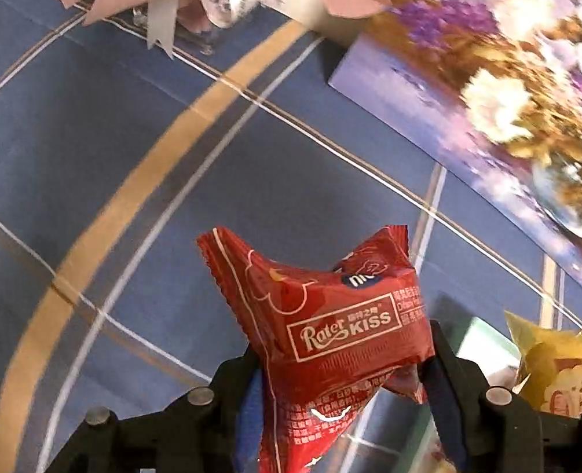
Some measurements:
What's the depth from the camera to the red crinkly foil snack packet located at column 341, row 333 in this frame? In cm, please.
8.9cm
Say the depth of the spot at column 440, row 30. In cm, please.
26.7cm
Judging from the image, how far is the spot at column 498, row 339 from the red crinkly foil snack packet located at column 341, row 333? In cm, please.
26.9cm
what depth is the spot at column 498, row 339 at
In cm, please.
27.8cm
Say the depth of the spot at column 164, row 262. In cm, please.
24.2cm
